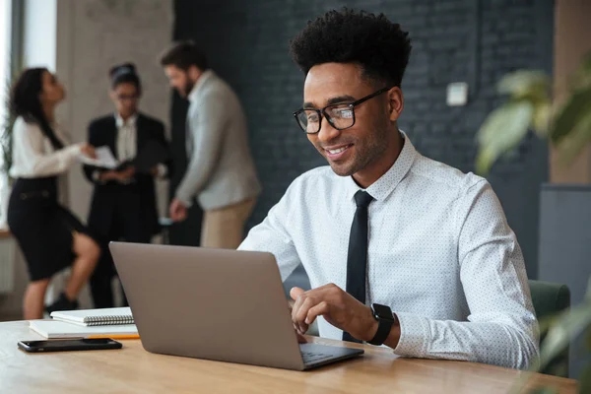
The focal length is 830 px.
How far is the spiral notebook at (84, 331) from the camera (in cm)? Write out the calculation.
Opposite edges: (30, 329), (137, 329)
True span ≈ 21.1 cm
Span in pixels = 137 − 30 = 107 px
Depth = focal length × true span ÷ span in pixels = 830 × 21.1 ÷ 107 = 163.7 cm
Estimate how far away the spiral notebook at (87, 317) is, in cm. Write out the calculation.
Opposite edges: (52, 318), (132, 313)
True span ≈ 16.4 cm
Span in pixels = √((132 − 52)² + (318 − 313)²) = 80 px
Depth = focal length × true span ÷ span in pixels = 830 × 16.4 ÷ 80 = 170.1 cm
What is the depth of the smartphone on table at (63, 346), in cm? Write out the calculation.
Opposite edges: (17, 347), (120, 342)
True span ≈ 18.7 cm
Span in pixels = √((120 − 17)² + (347 − 342)²) = 103 px
Depth = focal length × true span ÷ span in pixels = 830 × 18.7 ÷ 103 = 150.7 cm
